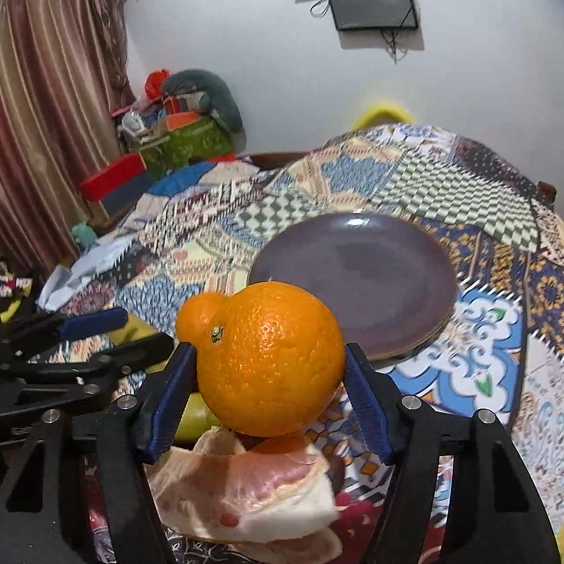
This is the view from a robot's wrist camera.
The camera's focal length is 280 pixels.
- the large round orange at (270,362) physical width (cm): 5
- nearer the camera, the large round orange at (270,362) or the dark purple plate: large round orange
- estimated 3D distance, the peeled pomelo segment at (270,492) to the dark purple plate at (386,280) (cm): 20
